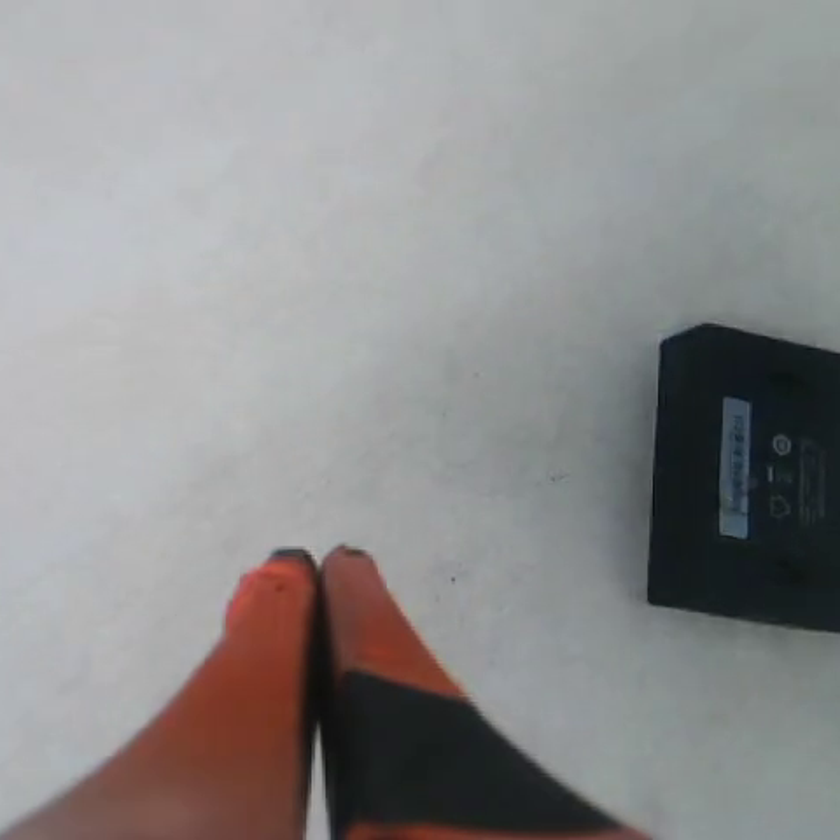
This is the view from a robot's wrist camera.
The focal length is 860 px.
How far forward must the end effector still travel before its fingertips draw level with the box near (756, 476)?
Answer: roughly 11.8 centimeters
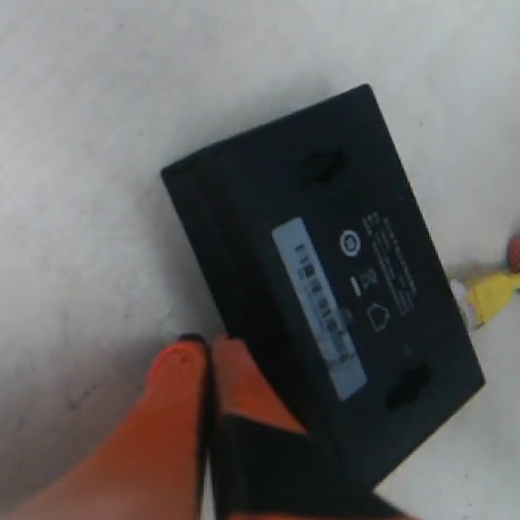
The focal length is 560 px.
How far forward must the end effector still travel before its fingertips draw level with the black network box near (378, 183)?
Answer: roughly 2.0 centimeters
